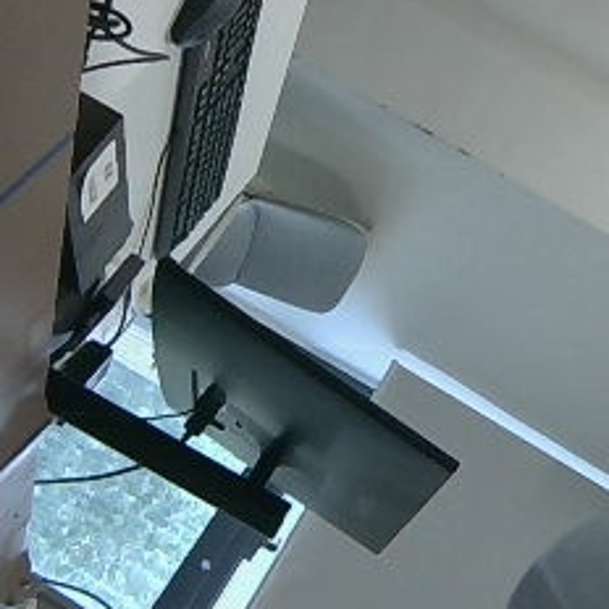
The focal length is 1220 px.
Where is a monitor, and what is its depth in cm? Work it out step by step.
Pixel: (311, 434)
Endpoints: (152, 315), (416, 514)
Size in pixels = √((416 - 152)² + (514 - 315)²) = 331 px
Real size ≈ 32.1 cm
Distance from the camera = focal length × real size / size in pixels = 1220 × 32.1 / 331 = 118.3 cm
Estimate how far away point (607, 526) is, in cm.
22.6
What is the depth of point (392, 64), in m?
2.54
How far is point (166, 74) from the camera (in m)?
1.25
